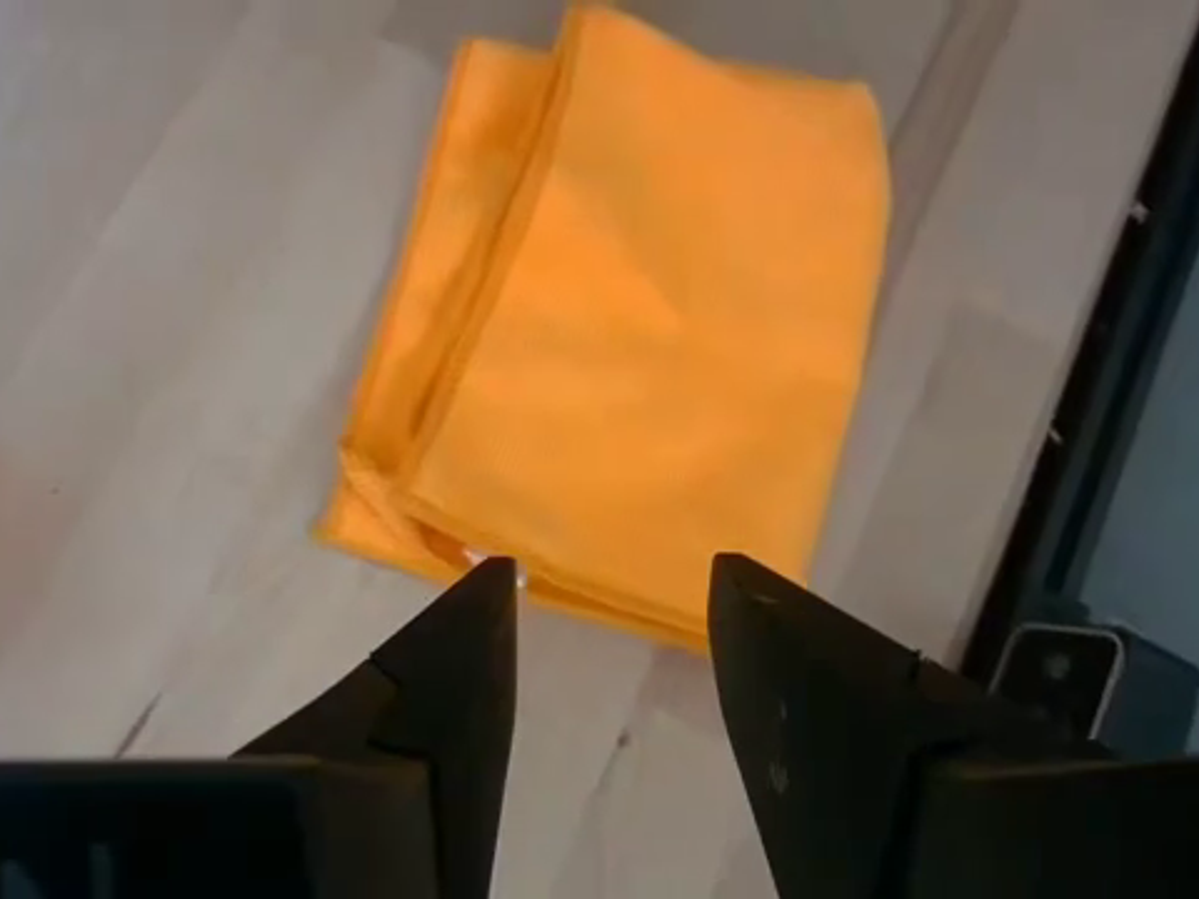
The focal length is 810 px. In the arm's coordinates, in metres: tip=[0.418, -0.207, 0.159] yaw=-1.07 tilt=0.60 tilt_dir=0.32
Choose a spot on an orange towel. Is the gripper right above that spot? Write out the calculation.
Orange towel: at (608, 390)
Spot straight below the gripper: (509, 630)
Offset right in the picture ≈ 0.033 m
Offset up in the picture ≈ 0.080 m
Picture right, in the arm's axes = (cos(yaw), sin(yaw)) = (cos(-1.07), sin(-1.07)) = (0.480, -0.877)
Picture up, in the arm's axes = (-sin(yaw), cos(yaw)) = (0.877, 0.480)
Move = offset right × picture right + offset up × picture up = 0.033 × (0.480, -0.877) + 0.080 × (0.877, 0.480) = (0.086, 0.009) m
New position = tip + move = (0.418, -0.207) + (0.086, 0.009) = (0.504, -0.198) m
Length of the move = √(0.086² + 0.009²) = 0.086 m
Lined up (within 0.02 m)? 0.086 ≥ 0.02, so no
